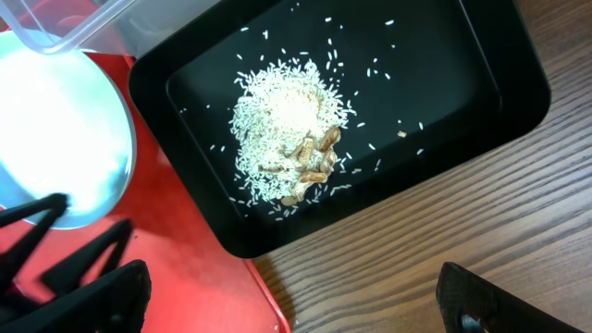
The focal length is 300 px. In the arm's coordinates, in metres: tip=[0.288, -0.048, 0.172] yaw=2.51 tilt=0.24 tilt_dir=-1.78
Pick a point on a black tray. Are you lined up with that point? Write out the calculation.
Black tray: at (467, 87)
Where the gripper would land: (314, 165)
Gap right in the picture ≈ 0.122 m
Gap up in the picture ≈ 0.067 m
Picture right, in the arm's axes = (cos(yaw), sin(yaw)) = (cos(2.51), sin(2.51)) = (-0.807, 0.590)
Picture up, in the arm's axes = (-sin(yaw), cos(yaw)) = (-0.590, -0.807)
Move = gap right × picture right + gap up × picture up = 0.122 × (-0.807, 0.590) + 0.067 × (-0.590, -0.807) = (-0.138, 0.018) m
Goal = tip + move = (0.288, -0.048) + (-0.138, 0.018) = (0.150, -0.030) m
Length of the move = √((-0.138)² + 0.018²) = 0.139 m
Lined up (within 0.02 m)? 0.139 ≥ 0.02, so no
